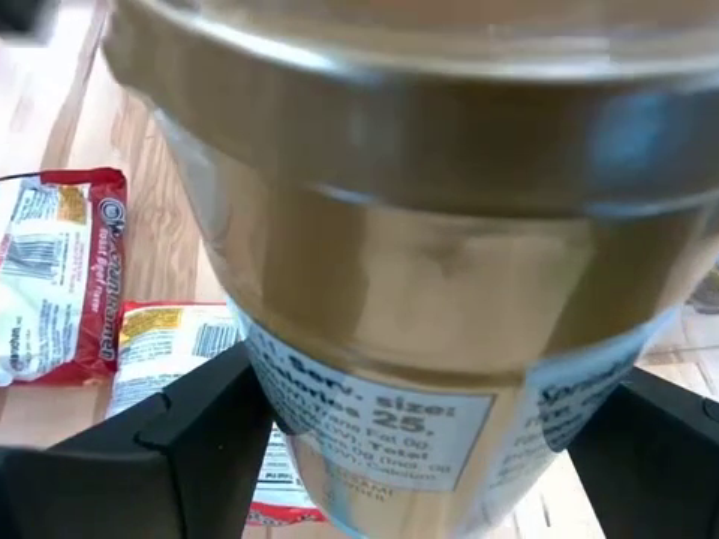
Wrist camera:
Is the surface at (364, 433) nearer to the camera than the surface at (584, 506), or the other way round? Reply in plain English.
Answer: The nearer one is the surface at (364, 433).
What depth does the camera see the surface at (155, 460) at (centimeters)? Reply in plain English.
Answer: I'd estimate 5.6 centimetres.
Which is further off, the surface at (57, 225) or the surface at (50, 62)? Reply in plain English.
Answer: The surface at (50, 62) lies farther out.
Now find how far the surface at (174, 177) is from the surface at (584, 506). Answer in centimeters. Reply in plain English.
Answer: Just about 31.6 centimetres.
